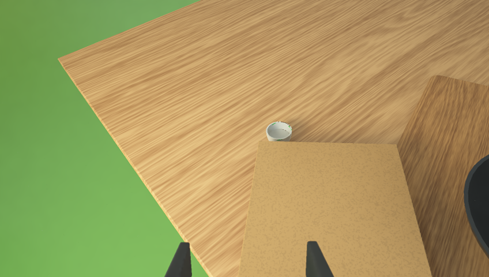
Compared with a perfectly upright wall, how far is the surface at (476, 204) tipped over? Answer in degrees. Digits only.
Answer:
41
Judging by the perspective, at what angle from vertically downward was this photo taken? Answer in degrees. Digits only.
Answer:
45
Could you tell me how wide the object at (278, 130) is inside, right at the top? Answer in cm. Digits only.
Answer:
3.1
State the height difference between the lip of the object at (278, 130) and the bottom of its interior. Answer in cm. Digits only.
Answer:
1.1
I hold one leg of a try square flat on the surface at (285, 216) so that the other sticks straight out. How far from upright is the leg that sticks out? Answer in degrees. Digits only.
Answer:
0
